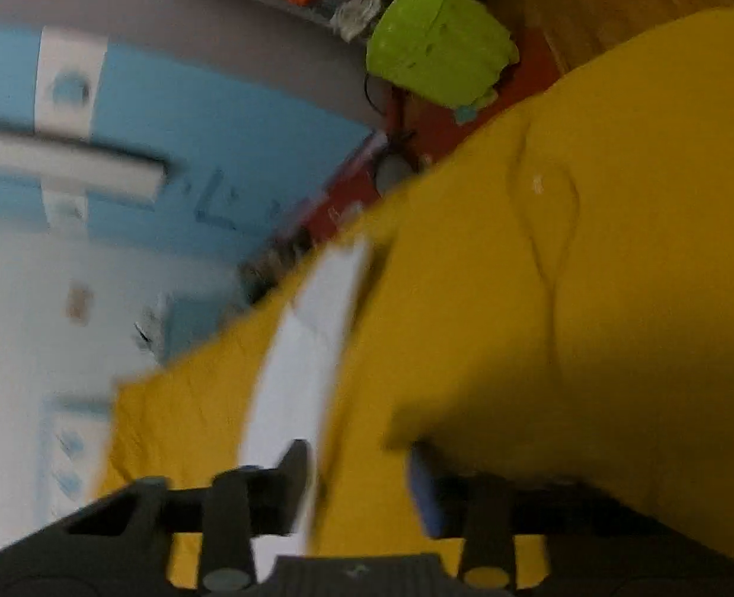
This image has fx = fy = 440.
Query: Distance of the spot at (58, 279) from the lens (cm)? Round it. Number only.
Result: 150
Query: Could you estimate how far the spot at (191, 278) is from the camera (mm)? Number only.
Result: 1853
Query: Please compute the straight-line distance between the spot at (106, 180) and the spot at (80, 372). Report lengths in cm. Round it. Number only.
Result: 74
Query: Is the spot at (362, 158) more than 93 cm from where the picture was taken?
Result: yes
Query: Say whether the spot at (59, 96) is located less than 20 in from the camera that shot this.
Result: no
